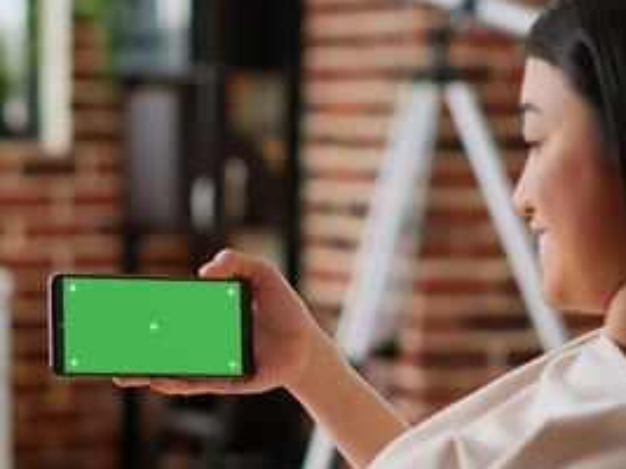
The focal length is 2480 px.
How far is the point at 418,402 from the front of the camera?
16.8 ft

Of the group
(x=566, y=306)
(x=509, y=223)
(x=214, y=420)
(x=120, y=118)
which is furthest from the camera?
(x=120, y=118)

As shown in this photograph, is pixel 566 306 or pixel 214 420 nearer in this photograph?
pixel 566 306

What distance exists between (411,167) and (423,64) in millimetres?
497

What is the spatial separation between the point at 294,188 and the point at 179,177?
1.00 ft

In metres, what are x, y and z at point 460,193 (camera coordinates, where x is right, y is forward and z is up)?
(0.30, 5.12, 0.08)

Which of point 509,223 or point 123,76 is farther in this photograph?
point 123,76

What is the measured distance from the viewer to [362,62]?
5316 mm

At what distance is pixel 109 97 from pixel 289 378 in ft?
14.6

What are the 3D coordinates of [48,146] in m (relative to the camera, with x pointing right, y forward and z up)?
(-0.69, 6.50, 0.23)

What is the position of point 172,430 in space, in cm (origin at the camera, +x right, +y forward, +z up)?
(-34, 591, -47)

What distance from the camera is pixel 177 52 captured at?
5.71m

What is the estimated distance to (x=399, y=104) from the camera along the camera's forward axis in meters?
5.14

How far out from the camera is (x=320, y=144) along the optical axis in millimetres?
5530

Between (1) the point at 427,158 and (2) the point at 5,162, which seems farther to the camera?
(2) the point at 5,162

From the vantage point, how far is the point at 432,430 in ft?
5.75

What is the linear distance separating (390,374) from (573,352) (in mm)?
3442

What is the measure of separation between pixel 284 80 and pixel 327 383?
3.54m

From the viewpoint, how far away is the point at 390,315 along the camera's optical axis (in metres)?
5.25

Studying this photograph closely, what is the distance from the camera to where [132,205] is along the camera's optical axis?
615 centimetres

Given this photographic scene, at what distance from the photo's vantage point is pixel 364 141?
530 centimetres

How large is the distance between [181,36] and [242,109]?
9.2 inches

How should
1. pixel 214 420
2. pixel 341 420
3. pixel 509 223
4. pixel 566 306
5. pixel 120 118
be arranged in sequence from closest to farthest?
pixel 566 306
pixel 341 420
pixel 509 223
pixel 214 420
pixel 120 118
